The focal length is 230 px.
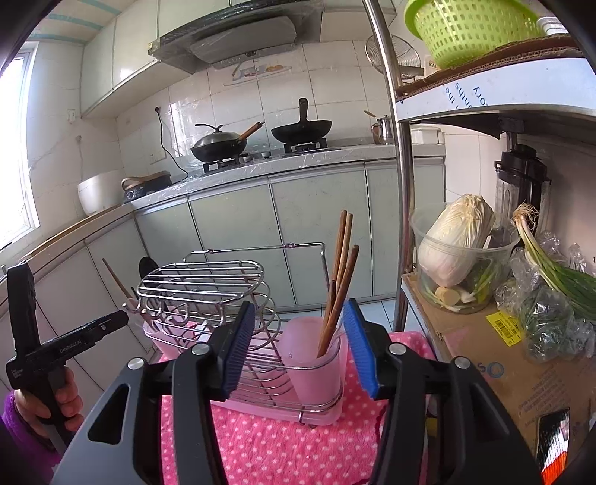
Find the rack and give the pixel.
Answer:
(209, 291)

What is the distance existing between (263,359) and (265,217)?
812mm

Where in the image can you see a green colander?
(473, 29)

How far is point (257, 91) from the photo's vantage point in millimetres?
1214

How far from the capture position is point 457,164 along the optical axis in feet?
2.37

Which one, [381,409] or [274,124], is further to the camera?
[274,124]

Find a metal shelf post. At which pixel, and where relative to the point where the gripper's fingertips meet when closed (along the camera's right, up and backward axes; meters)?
(400, 186), offset (0.216, 0.164, -0.316)

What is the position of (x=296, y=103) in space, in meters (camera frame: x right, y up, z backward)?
(-0.014, 0.894, -1.240)

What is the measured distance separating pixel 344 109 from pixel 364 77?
282 mm

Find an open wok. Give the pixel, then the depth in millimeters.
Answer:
(301,130), 971 millimeters

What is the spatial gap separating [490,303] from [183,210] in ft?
3.81

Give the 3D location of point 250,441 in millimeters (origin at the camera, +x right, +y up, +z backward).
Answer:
(-69, -278, -234)

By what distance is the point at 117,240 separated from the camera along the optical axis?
858 mm

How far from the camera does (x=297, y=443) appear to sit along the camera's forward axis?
0.749 ft

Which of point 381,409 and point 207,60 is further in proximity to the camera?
point 207,60

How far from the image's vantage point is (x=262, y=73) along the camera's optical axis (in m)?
1.16

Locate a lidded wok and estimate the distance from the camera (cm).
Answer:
(218, 146), 104.3 cm

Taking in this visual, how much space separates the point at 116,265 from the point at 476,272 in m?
1.30

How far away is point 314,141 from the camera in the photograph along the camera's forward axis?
107.0cm

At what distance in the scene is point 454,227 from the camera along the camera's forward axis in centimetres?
34.5

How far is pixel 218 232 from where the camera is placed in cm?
101.4

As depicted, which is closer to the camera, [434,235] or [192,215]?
[434,235]

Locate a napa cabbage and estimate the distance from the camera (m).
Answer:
[460, 243], 0.328 m
